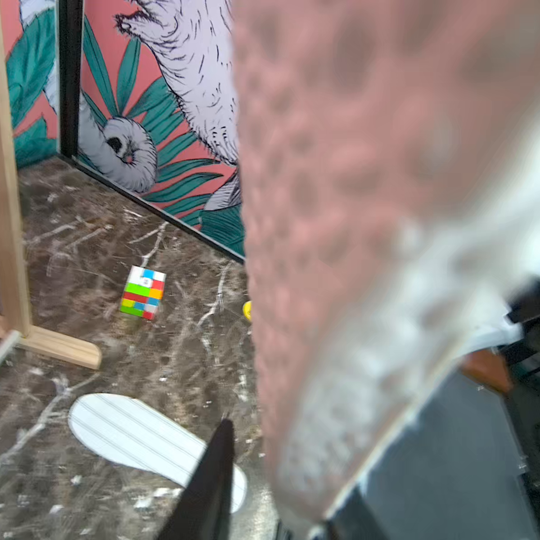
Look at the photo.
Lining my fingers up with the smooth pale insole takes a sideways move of twenty centimetres left.
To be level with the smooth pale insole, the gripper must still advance twenty-one centimetres.
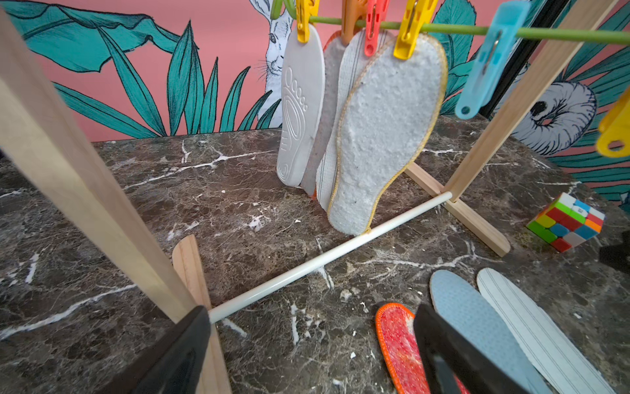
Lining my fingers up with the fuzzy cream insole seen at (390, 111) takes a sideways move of seven centimetres right.
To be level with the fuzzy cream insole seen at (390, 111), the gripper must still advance thirteen centimetres.
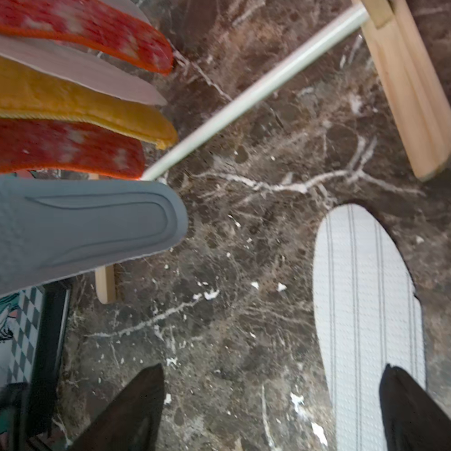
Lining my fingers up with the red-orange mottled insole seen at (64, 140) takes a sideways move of eighteen centimetres left.
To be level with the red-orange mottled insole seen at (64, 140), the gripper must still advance twenty centimetres.
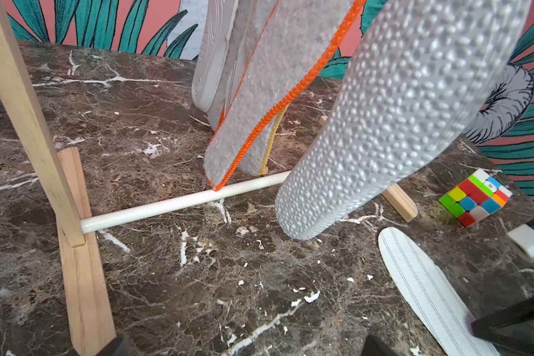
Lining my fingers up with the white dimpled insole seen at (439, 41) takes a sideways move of ten centimetres right.
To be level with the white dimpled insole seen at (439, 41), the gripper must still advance nine centimetres.
